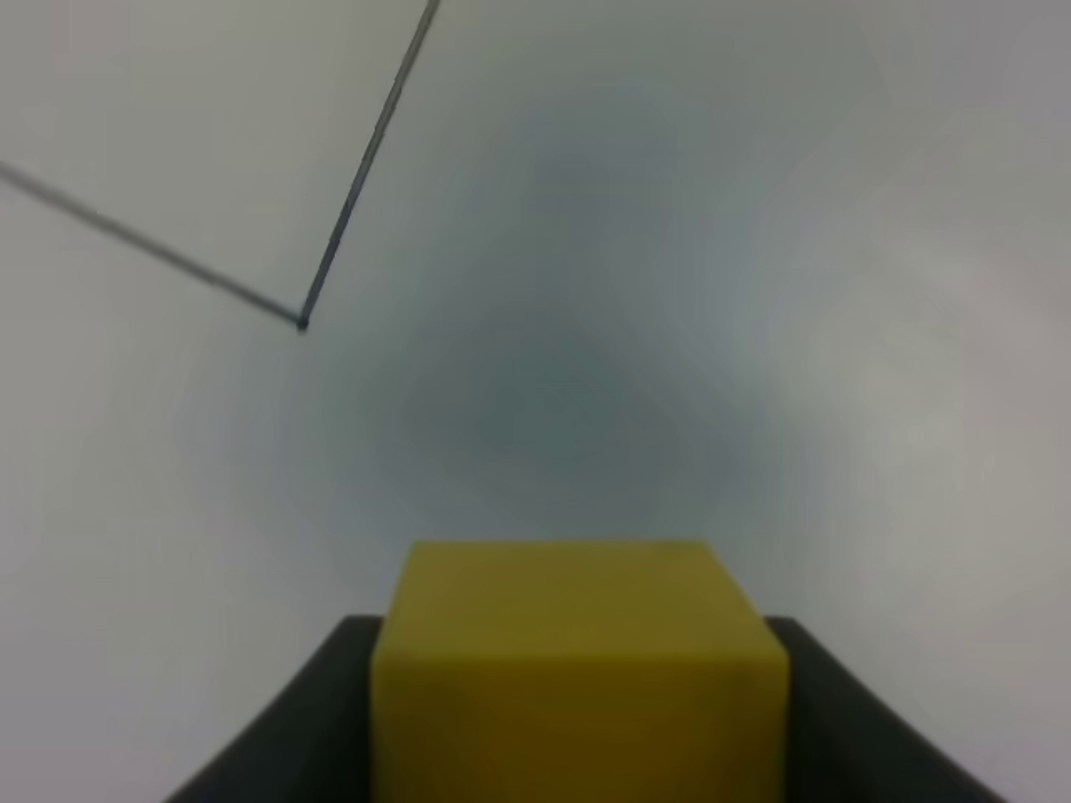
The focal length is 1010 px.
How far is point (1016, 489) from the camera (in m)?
0.265
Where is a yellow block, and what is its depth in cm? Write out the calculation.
Position in the image: (511, 698)
Opposite edges: (372, 672), (787, 672)
Apparent span = 787 - 372 = 415 px
Physical span ~ 4.0 cm
Distance from the camera = focal length * physical span / apparent span = 1010 * 4.0 / 415 = 9.7 cm
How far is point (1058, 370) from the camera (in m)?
0.262
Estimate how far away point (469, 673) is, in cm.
9.8
